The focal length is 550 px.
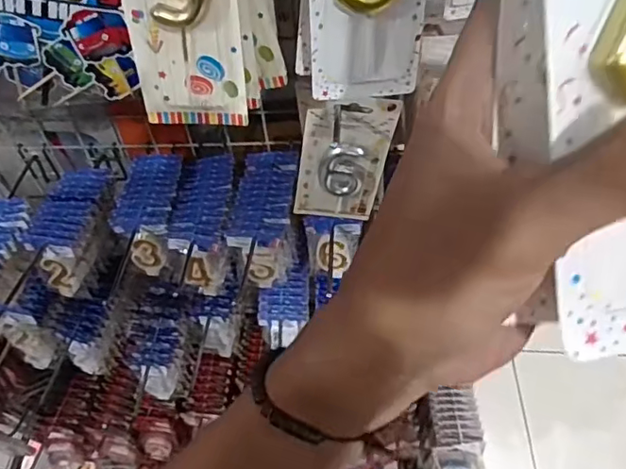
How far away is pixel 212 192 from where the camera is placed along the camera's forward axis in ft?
2.142

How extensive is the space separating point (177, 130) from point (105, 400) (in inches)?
19.25

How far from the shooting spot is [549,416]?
145.4cm

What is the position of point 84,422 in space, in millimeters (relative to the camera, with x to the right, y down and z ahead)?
(-366, 295, 902)

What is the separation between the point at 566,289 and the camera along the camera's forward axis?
161 millimetres

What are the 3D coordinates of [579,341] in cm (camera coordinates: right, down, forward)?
(7.5, 2.9, 16.4)

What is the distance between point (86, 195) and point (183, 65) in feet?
1.232

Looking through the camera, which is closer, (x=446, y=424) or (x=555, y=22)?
(x=555, y=22)

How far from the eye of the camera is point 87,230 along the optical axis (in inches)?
25.24

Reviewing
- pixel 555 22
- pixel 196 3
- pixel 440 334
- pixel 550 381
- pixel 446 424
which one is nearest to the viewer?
pixel 555 22

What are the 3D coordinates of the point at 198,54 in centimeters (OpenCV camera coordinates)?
(-7.3, -11.6, 33.7)

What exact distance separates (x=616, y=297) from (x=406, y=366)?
0.063 meters

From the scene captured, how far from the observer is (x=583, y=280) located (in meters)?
0.161

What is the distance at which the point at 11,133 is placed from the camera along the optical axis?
0.729m

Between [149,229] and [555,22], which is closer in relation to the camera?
[555,22]

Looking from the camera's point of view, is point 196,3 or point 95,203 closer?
point 196,3

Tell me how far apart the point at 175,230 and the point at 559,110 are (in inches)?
20.32

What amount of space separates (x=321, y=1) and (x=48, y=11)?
0.665ft

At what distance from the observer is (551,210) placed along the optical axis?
13.3 cm

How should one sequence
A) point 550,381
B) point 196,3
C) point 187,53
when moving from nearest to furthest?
point 196,3
point 187,53
point 550,381

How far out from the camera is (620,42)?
0.445 ft

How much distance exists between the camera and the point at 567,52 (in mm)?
141

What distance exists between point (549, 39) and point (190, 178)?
574 mm
